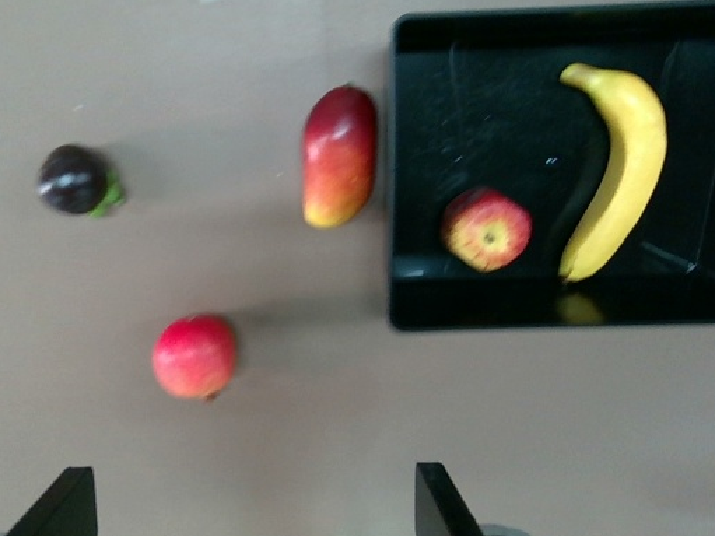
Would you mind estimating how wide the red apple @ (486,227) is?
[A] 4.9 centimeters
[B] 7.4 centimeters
B
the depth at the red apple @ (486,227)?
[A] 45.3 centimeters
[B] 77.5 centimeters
A
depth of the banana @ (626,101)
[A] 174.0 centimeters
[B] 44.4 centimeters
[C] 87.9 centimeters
B
